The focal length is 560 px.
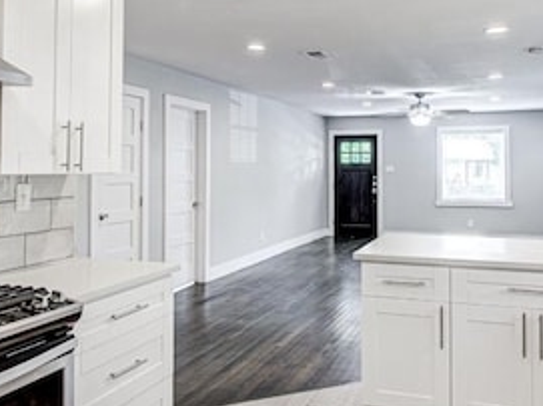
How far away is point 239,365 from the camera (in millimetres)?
3900

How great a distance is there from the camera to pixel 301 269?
7401 mm

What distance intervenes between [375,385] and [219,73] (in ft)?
13.4

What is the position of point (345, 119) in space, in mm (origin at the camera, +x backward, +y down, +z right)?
(-10790, -1626, 1470)

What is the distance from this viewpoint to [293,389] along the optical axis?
344cm

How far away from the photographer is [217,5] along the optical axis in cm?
363

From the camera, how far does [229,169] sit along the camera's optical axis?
7.08 metres

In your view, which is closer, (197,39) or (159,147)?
(197,39)

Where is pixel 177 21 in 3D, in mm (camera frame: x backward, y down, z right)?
(-4032, -1281, -643)

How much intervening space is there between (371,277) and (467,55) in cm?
302

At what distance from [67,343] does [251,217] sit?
5.79 m

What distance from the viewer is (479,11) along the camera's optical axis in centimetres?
362

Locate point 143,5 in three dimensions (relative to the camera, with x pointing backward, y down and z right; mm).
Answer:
(-3672, -1262, -798)

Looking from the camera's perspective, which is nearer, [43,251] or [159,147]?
[43,251]

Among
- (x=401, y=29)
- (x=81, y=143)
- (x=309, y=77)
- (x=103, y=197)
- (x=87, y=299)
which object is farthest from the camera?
(x=309, y=77)

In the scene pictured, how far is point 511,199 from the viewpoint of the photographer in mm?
9743

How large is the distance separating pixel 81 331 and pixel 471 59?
4420 mm

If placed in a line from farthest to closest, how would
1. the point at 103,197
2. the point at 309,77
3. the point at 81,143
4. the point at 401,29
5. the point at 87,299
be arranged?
the point at 309,77, the point at 103,197, the point at 401,29, the point at 81,143, the point at 87,299

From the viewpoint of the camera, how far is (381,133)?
1051 cm

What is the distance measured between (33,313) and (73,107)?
1.06 meters

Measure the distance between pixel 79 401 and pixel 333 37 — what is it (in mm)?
3287

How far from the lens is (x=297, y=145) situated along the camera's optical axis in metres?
9.36
